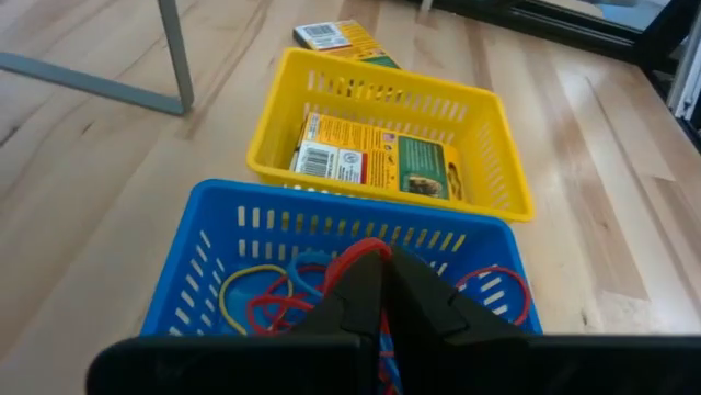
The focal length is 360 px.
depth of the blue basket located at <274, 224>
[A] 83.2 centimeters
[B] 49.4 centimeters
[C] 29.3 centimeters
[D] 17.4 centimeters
[D] 17.4 centimeters
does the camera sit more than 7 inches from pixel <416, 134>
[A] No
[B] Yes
[B] Yes
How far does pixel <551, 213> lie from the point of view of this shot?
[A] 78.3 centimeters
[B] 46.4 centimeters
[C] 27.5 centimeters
[C] 27.5 centimeters
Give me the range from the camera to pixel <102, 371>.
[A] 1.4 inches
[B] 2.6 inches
[A] 1.4 inches
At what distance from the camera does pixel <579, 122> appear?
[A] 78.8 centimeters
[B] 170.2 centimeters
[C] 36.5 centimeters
[C] 36.5 centimeters
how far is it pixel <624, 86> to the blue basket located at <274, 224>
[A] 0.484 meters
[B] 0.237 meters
[A] 0.484 meters
